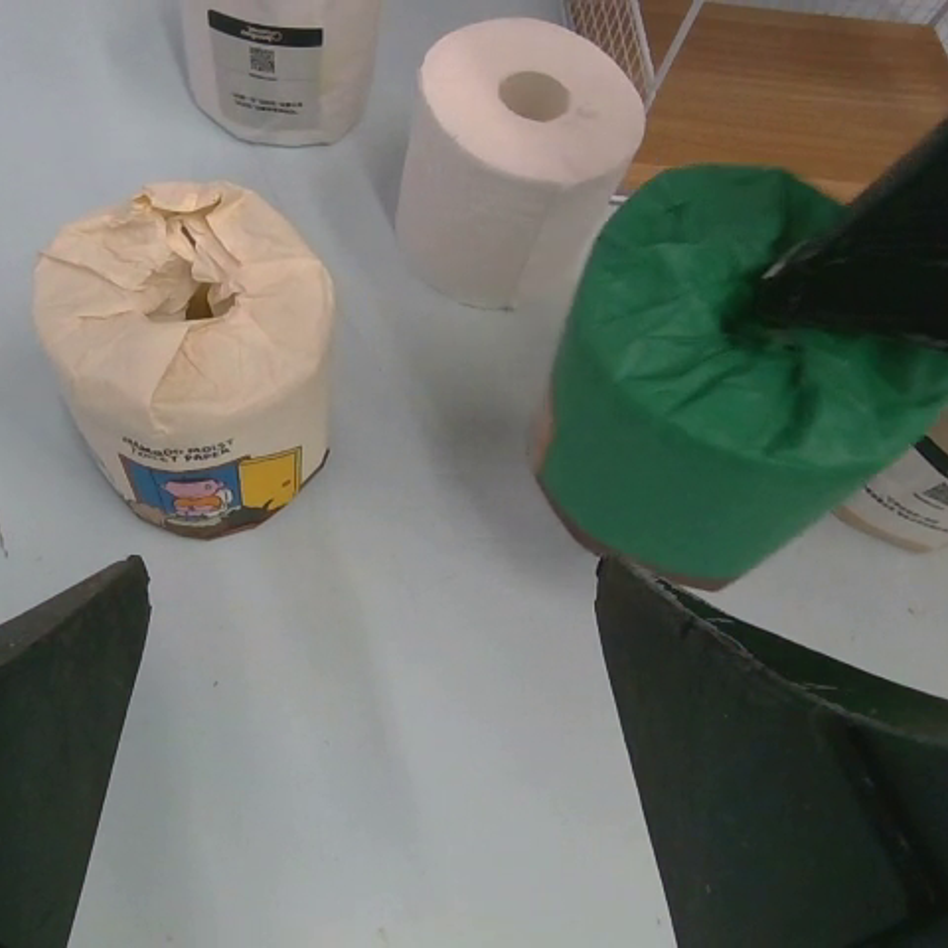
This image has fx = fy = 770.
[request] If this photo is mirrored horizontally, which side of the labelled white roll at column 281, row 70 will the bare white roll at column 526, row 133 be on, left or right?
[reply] left
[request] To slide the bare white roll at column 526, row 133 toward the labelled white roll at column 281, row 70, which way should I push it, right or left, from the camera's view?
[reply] left
